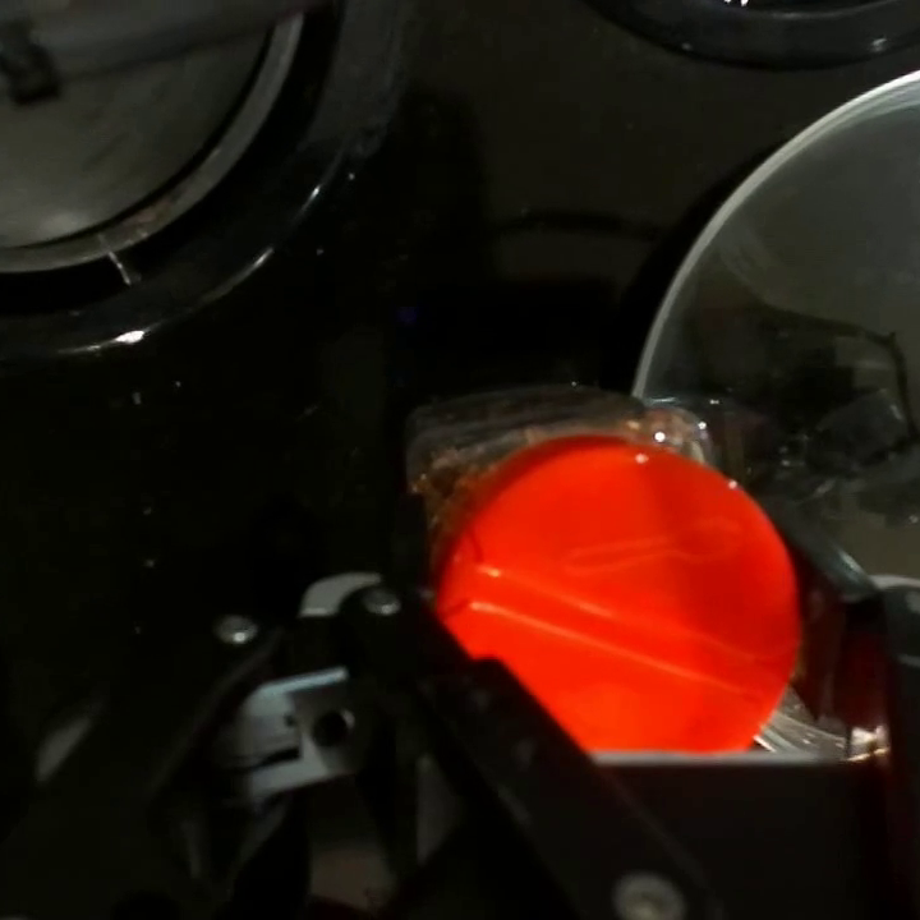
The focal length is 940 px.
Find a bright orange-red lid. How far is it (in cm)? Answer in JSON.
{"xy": [617, 579], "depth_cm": 14.1}
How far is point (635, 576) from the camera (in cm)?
14.1
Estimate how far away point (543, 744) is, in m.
0.089
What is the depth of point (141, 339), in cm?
28.5
